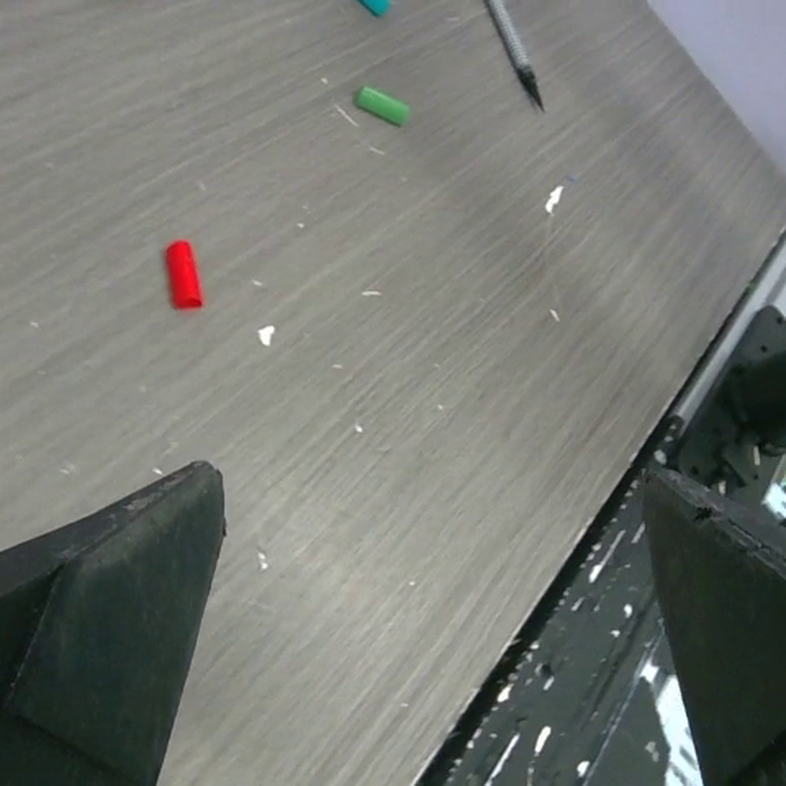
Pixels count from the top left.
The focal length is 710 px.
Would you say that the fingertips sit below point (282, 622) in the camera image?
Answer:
Nope.
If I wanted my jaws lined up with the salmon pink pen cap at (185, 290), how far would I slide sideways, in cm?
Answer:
11.3 left
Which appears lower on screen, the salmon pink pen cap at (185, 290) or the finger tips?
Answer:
The finger tips.
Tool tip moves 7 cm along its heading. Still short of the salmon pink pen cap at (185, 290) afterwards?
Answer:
Yep.
